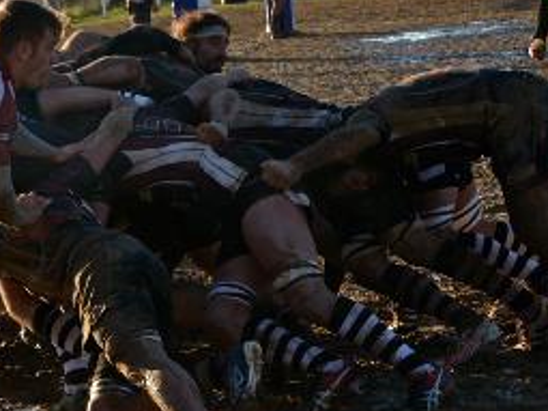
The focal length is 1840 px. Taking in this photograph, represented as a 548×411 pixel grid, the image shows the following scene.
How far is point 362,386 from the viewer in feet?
24.2

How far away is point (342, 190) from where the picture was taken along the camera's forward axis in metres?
7.62

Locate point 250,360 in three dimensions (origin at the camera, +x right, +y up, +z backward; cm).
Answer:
(-9, -56, -663)

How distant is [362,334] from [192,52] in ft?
7.35

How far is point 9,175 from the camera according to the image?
631 centimetres

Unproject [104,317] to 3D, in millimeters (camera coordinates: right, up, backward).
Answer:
(-583, -383, -6296)

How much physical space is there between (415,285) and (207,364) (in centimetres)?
104

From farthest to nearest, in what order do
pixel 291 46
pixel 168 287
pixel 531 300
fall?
pixel 291 46, pixel 531 300, pixel 168 287

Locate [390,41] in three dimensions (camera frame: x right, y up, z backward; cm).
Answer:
(174, 245, -2759)

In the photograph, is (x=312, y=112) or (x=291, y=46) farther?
(x=291, y=46)

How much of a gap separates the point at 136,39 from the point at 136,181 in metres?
1.73

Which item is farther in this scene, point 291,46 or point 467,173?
point 291,46

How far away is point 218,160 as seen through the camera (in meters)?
7.34

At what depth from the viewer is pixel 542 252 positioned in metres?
7.70

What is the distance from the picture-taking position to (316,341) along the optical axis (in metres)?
8.13

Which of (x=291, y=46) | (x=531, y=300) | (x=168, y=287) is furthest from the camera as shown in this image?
(x=291, y=46)

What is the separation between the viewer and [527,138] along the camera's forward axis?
7.65 m

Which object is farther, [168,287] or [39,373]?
[39,373]

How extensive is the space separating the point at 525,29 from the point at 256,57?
4.22 m

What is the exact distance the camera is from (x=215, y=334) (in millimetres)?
7330

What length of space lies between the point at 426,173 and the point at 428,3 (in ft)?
104

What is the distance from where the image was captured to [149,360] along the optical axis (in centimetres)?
615

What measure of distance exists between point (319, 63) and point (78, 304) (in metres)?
17.9
